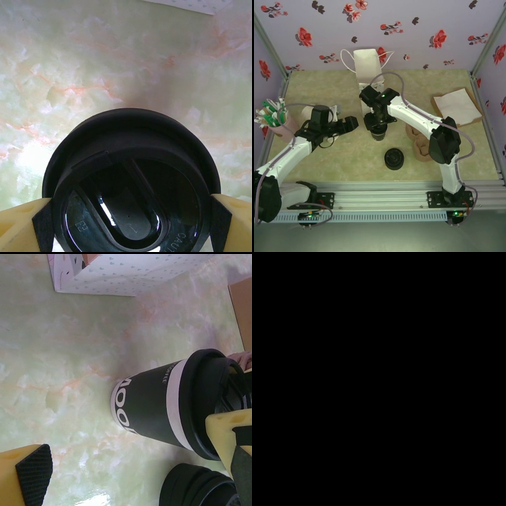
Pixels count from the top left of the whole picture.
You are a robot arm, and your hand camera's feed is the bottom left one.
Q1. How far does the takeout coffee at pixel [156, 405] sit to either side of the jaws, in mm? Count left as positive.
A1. -12

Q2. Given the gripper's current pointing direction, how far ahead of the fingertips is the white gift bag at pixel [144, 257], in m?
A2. 0.138

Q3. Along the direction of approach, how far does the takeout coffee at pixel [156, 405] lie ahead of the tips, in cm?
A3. 8.2

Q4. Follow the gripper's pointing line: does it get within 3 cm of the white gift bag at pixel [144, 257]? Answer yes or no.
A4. No

